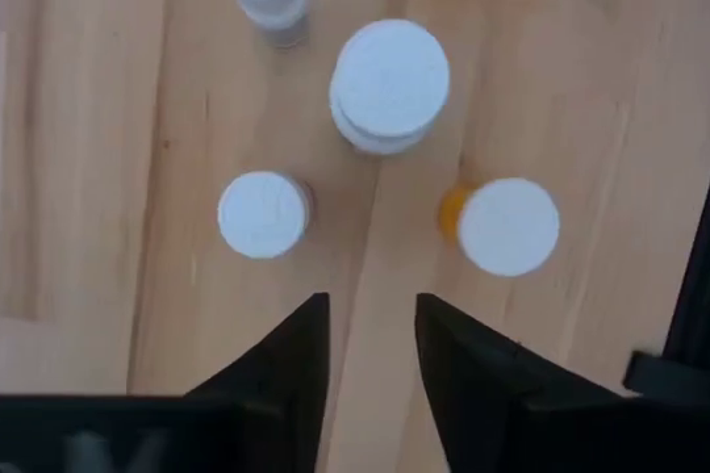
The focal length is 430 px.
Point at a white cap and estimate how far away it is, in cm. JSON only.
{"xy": [508, 229], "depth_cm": 20.4}
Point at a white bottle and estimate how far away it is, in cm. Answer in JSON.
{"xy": [391, 83], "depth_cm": 16.8}
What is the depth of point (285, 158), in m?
0.261
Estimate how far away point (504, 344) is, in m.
0.075
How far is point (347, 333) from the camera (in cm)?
27.7
